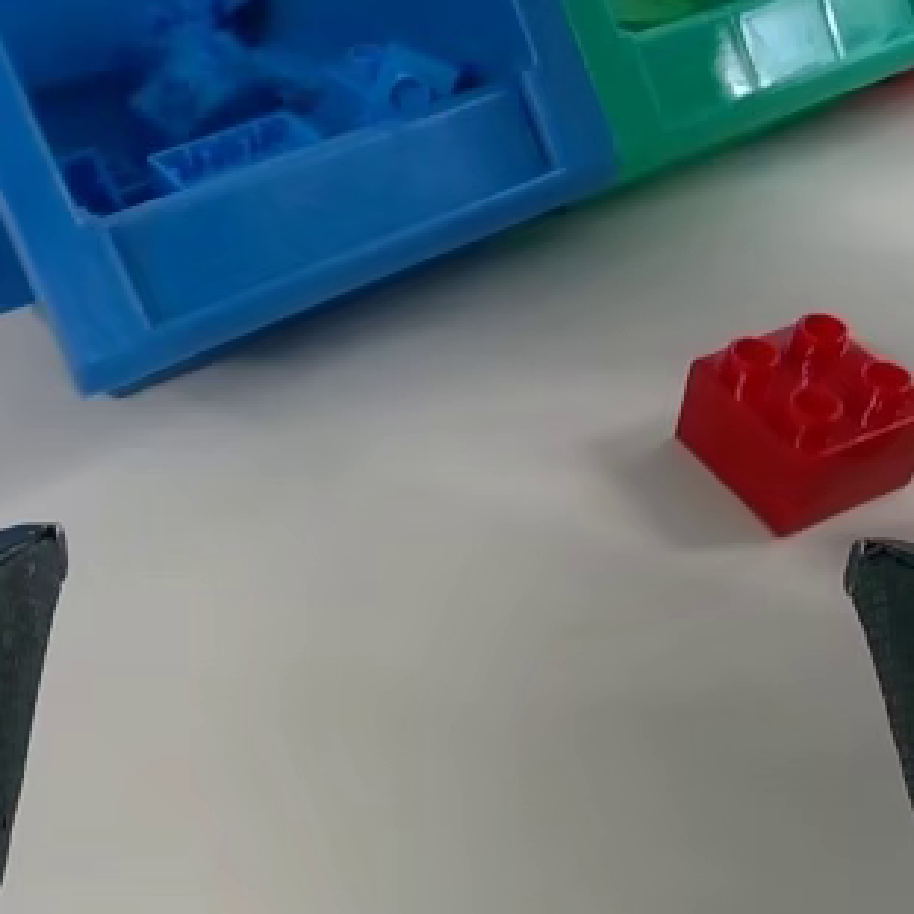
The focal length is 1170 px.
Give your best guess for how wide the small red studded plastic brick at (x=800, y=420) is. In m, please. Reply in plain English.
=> Best guess: 0.042 metres.
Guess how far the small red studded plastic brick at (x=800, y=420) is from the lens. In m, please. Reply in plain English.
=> Roughly 0.212 metres from the viewpoint.
